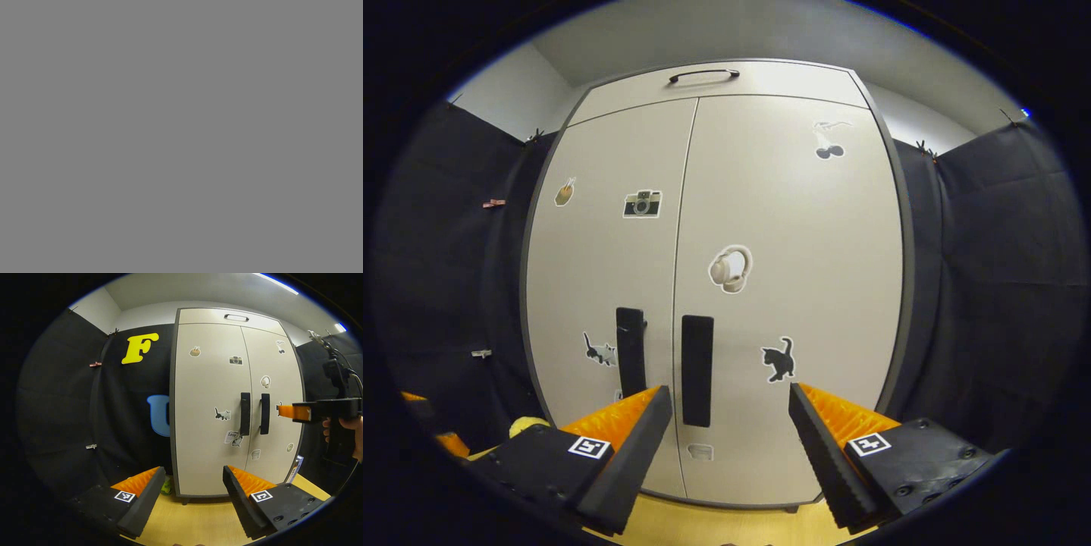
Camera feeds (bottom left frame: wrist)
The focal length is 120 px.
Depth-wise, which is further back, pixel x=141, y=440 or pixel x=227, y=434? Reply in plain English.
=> That would be pixel x=141, y=440.
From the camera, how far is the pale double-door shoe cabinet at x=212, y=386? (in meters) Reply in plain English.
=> It's roughly 0.369 m from the lens.
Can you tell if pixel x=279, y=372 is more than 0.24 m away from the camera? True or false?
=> True
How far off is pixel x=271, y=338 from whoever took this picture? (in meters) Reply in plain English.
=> 0.321 m from the camera.
